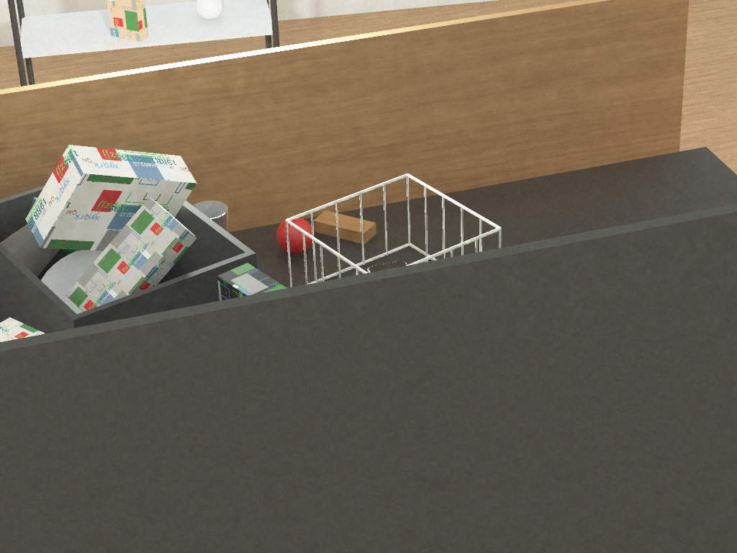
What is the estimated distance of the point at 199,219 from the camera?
2.611 metres

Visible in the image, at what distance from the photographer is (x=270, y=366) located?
2.073 m

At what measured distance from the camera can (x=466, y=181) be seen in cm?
327.0

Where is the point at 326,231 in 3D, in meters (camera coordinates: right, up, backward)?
(-0.074, 0.080, -2.993)

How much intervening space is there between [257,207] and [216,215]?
0.792 ft

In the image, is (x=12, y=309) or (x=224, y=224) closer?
(x=12, y=309)

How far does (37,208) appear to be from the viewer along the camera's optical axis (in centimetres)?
254.7

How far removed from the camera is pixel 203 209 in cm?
292.2

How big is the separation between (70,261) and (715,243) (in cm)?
104.1

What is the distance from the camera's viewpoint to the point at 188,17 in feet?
14.807

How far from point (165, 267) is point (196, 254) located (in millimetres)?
209

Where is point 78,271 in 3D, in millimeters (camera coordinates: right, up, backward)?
(-457, 9, -2670)

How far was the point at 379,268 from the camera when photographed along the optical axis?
2872mm

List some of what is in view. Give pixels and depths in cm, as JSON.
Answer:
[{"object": "block", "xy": [345, 227], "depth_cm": 297.2}]

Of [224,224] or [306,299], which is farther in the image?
[224,224]

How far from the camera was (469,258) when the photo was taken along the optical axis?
82.47 inches

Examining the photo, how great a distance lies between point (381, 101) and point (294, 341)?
1144mm
